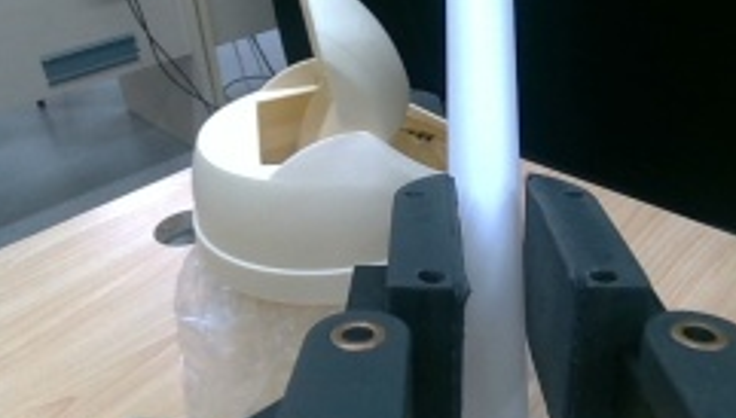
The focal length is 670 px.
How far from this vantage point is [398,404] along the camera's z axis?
6.0cm

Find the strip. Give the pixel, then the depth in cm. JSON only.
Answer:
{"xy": [487, 135], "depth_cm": 10.3}

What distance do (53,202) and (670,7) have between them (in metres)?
1.47

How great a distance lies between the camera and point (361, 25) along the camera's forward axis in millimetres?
243

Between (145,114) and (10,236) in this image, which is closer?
(10,236)

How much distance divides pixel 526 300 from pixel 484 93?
0.111ft

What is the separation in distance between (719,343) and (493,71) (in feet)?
0.19

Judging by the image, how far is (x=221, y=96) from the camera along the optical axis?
1737mm

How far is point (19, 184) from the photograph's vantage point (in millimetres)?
1778

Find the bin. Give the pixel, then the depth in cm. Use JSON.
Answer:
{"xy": [306, 196], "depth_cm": 23.6}

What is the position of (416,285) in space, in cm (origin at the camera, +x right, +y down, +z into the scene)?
(0.6, 0.9, 7.6)

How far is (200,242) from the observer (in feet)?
0.90

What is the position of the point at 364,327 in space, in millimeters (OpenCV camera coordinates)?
(0, 13, 72)

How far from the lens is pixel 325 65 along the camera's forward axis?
22.7 cm

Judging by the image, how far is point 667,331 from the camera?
0.227 ft

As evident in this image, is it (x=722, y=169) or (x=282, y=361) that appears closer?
(x=282, y=361)

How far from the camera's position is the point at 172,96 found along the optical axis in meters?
1.84

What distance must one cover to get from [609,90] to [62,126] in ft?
5.56
